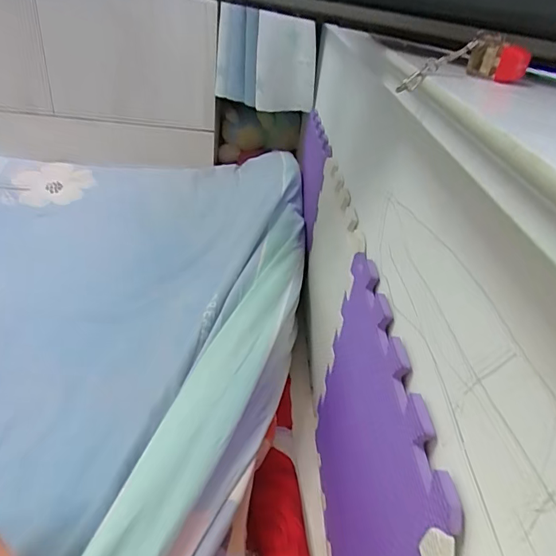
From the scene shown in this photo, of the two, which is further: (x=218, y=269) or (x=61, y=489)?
(x=218, y=269)

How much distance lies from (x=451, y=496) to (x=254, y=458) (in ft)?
0.894

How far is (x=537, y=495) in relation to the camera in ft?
0.650

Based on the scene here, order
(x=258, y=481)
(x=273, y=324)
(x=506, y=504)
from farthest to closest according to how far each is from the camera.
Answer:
(x=273, y=324)
(x=258, y=481)
(x=506, y=504)

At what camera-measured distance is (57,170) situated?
3.393 feet

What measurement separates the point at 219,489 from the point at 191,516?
0.124 feet

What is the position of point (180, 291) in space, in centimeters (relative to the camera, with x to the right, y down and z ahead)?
(-17.3, 2.4, 81.4)

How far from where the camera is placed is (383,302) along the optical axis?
0.413m

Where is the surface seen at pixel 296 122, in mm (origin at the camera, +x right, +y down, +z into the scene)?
(44, -377, 1114)

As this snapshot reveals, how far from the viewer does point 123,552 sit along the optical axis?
35.5 cm

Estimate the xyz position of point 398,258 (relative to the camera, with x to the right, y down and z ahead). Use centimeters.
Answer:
(10.6, -1.8, 40.7)

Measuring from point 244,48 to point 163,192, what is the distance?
371mm

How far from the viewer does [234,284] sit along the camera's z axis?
2.384 ft

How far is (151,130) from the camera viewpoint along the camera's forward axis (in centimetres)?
104.2

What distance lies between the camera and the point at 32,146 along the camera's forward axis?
41.09 inches

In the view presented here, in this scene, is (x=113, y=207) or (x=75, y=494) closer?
(x=75, y=494)

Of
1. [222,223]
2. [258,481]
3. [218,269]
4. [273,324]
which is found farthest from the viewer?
[222,223]

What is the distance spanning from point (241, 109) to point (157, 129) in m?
0.195

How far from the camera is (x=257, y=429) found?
511 millimetres

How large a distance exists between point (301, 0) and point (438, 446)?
394mm

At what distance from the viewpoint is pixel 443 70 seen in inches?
10.53

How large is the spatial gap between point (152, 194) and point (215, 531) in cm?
80.4
